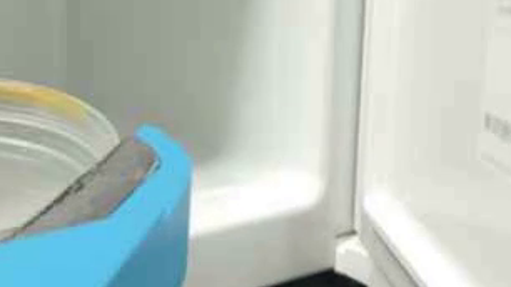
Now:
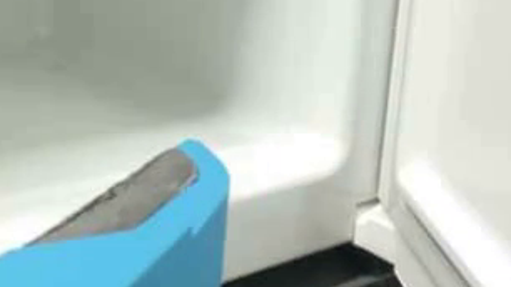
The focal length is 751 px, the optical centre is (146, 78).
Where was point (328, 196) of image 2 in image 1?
[309, 226]
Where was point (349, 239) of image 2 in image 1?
[331, 266]
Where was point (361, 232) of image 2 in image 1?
[340, 260]
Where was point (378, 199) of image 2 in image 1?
[354, 230]
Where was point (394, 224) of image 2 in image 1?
[367, 250]
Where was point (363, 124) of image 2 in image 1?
[337, 164]
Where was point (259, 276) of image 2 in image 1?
out of view
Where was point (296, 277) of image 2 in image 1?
out of view
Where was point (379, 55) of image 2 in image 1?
[348, 105]
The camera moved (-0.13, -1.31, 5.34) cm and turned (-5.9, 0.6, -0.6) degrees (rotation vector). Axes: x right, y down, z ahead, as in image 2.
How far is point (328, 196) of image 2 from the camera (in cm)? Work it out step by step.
In image 1: (309, 226)
Lens distortion: small
With the camera's turn undone = (309, 226) rotated by (5.9, -0.6, 0.6) degrees = (297, 148)
Disparity in y = 148 - 196 = -48 px
Pixels from centre = 148 - 78 = 70 px
Depth = (focal length * move down - pixels from centre * move ahead) / disparity = (751 * (-1.31) - 70 * 5.34) / (-48) = (-983.81 - 373.8) / (-48) = -1357.61 / (-48) = 28.3 cm
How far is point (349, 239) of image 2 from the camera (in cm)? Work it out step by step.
In image 1: (331, 266)
Lens distortion: small
With the camera's turn undone = (331, 266) rotated by (5.9, -0.6, 0.6) degrees = (318, 187)
Disparity in y = 187 - 239 = -52 px
Pixels from centre = 187 - 78 = 109 px
Depth = (focal length * move down - pixels from centre * move ahead) / disparity = (751 * (-1.31) - 109 * 5.34) / (-52) = (-983.81 - 582.06) / (-52) = -1565.87 / (-52) = 30.1 cm
